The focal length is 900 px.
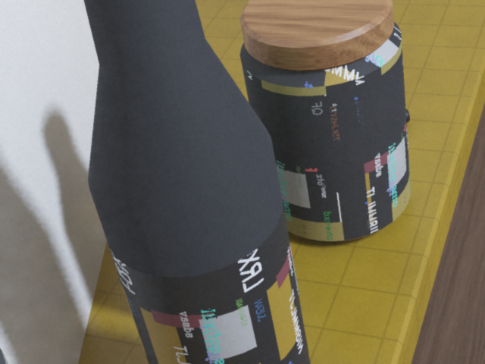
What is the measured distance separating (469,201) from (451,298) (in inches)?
10.11

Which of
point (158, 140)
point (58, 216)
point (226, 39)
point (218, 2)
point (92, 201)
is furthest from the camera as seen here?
point (218, 2)

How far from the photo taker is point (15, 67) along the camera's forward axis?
1.221ft

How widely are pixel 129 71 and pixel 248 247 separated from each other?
6.8 centimetres

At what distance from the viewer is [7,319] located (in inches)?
13.30

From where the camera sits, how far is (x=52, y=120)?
1.350 feet

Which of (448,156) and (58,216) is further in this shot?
(448,156)

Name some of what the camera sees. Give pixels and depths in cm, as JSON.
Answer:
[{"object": "jar", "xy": [330, 111], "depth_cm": 39.3}]

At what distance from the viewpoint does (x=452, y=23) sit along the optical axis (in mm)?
598

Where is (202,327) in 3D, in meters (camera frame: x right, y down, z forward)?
(-0.013, 0.047, 0.290)

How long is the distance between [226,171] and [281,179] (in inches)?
6.64

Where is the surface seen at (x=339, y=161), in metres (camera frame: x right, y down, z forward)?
(0.044, -0.009, 0.410)

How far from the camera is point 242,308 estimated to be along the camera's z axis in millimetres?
289

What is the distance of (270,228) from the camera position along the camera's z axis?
0.931ft

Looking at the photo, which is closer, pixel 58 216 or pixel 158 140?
pixel 158 140

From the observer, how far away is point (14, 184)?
0.36 m

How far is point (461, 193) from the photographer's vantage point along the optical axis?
5.637ft
